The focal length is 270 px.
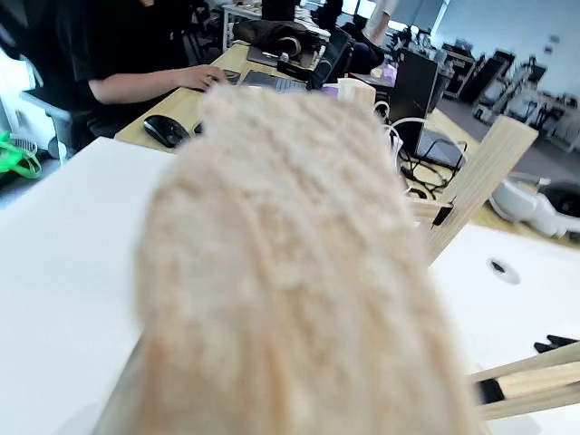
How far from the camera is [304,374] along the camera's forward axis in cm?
10.1

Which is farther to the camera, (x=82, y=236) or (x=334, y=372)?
(x=82, y=236)

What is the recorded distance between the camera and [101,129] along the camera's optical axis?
87.7cm

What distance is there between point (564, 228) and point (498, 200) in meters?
0.142

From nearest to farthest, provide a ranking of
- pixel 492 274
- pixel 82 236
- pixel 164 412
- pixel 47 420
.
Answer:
pixel 164 412 < pixel 47 420 < pixel 82 236 < pixel 492 274

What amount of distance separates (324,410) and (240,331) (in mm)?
41

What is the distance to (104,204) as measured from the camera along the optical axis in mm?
370

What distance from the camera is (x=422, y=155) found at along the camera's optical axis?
2.781 feet

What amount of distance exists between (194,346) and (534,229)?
0.852 meters

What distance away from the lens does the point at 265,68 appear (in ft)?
4.094

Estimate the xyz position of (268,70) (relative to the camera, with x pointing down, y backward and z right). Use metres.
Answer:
(-0.691, -1.239, -0.087)

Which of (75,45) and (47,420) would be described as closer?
(47,420)

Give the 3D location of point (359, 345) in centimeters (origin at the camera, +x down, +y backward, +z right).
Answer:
(5.0, -11.2, 2.9)

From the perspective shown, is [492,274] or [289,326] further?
[492,274]

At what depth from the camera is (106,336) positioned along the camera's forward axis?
25.0 centimetres

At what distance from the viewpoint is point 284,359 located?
0.331 ft

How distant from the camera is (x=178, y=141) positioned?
0.531 meters

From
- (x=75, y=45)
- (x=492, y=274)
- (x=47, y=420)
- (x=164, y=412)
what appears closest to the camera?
(x=164, y=412)

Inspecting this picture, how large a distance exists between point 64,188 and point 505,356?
2.084 feet

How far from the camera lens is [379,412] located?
0.105 metres

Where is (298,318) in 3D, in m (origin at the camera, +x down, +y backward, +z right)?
(0.039, -0.112, 0.004)

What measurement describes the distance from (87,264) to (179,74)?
2.351ft

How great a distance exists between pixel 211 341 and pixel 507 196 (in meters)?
0.784
